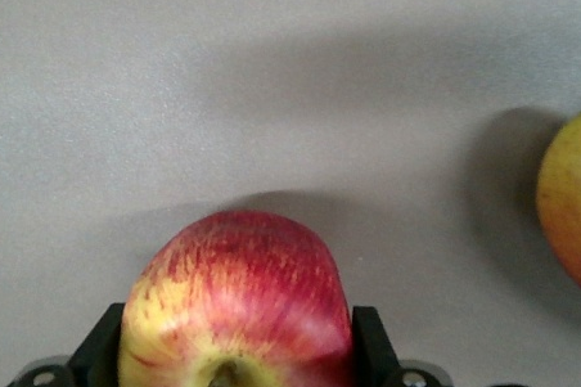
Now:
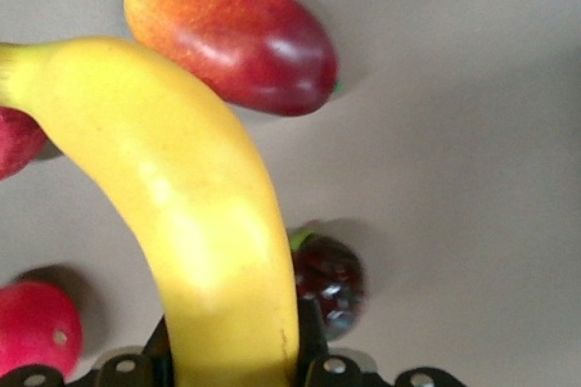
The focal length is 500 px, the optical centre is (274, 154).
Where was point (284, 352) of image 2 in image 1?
moved
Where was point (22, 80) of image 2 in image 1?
moved
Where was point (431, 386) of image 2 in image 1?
on the gripper
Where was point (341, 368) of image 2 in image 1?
on the gripper
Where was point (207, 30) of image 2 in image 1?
out of view
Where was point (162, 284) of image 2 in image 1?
moved
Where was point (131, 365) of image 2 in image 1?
on the gripper
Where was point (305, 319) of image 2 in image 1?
on the gripper
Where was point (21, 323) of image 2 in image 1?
out of view
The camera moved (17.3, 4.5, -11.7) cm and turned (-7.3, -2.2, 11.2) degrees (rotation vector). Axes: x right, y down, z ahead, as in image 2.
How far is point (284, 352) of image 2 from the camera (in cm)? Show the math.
In image 1: it moved, so can't triangulate
Estimated depth ≈ 12.1 cm
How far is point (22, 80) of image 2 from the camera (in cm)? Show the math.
In image 1: it moved, so can't triangulate
Estimated depth ≈ 13.0 cm
